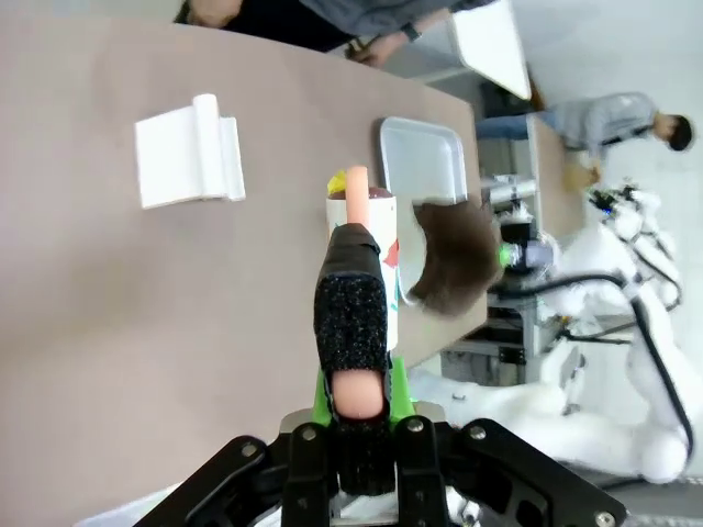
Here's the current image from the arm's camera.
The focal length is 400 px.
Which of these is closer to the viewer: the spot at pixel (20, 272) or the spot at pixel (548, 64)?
Pretty sure it's the spot at pixel (20, 272).
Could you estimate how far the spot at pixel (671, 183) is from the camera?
It's roughly 262.7 cm from the lens.
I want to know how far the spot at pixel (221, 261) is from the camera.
The depth is 49.1 cm.
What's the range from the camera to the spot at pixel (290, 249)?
The depth is 57.6 cm.
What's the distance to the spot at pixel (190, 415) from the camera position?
Around 46.3 cm.
